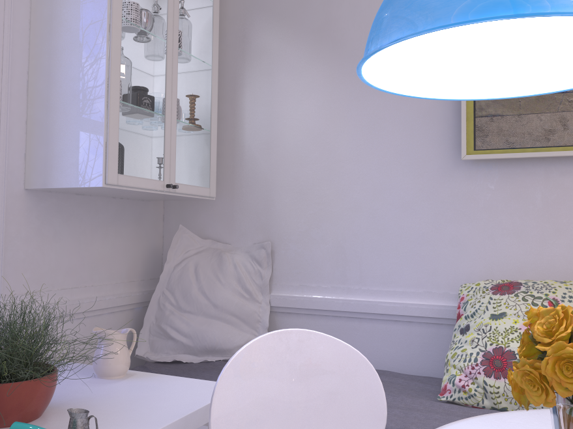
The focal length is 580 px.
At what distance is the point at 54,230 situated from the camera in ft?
7.79

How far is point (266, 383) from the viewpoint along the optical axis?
1362 millimetres

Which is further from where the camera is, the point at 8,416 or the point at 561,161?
the point at 561,161

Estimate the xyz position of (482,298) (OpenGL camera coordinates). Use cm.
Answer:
(75, -32, -223)

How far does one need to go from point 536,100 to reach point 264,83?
1259 mm

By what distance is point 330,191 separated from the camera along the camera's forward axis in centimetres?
274

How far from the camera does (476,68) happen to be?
4.66 ft

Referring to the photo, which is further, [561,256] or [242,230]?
[242,230]

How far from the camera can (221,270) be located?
2.80 meters

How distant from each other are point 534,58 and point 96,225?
1.95m

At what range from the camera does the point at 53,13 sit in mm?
2202

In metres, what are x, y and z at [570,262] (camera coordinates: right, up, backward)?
(1.13, -0.19, -2.34)

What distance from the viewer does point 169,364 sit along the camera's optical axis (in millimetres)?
2584

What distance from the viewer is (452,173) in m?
2.53

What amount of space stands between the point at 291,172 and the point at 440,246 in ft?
2.58

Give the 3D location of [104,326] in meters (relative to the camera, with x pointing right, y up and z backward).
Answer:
(-0.84, -0.52, -2.66)

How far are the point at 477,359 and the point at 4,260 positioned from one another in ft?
5.75

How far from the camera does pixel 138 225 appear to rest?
2895 mm

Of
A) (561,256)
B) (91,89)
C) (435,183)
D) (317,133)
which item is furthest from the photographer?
(317,133)

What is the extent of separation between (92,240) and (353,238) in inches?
46.8

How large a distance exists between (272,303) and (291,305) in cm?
10

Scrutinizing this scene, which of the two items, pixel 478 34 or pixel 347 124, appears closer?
pixel 478 34

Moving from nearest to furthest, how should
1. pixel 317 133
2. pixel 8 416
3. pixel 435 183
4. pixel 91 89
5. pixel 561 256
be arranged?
pixel 8 416
pixel 91 89
pixel 561 256
pixel 435 183
pixel 317 133
